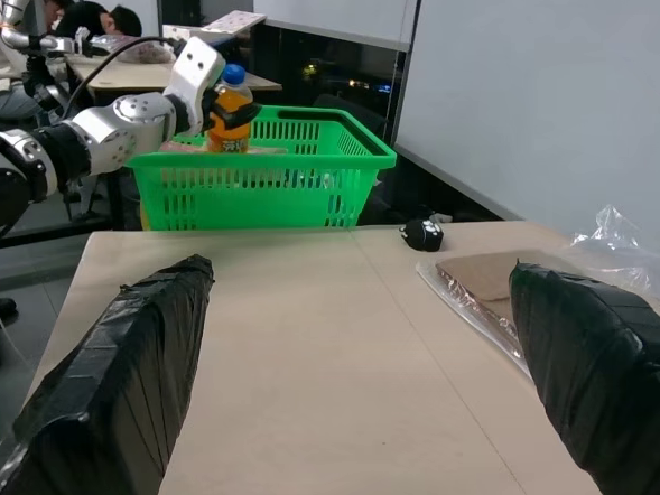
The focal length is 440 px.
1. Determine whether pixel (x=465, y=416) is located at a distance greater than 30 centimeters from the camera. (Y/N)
Y
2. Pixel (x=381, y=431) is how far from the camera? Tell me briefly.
The range from the camera to pixel (x=381, y=431) is 36.7 centimeters.
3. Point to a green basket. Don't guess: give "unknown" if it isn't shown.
(x=265, y=177)
